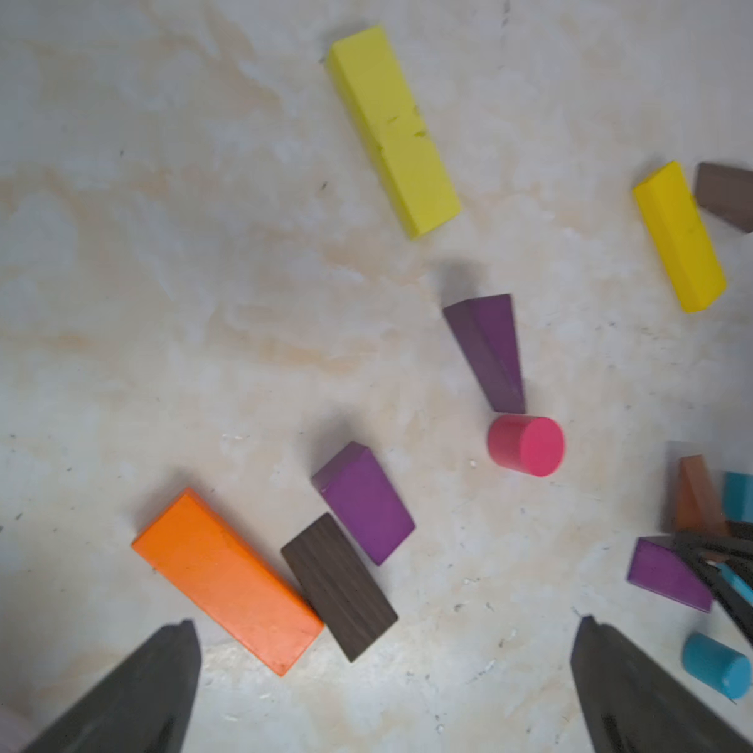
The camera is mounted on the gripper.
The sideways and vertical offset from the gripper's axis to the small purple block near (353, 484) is 1.0 centimetres to the left and 3.4 centimetres down.
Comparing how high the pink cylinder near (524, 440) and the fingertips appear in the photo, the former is higher.
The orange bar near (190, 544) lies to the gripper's left.
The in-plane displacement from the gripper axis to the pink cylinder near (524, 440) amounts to 7.7 centimetres to the right and 2.8 centimetres down.
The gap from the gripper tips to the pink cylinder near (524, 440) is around 14.7 centimetres.
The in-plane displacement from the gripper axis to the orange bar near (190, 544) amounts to 7.9 centimetres to the left and 4.5 centimetres down.
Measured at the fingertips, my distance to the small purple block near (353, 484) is 10.2 centimetres.
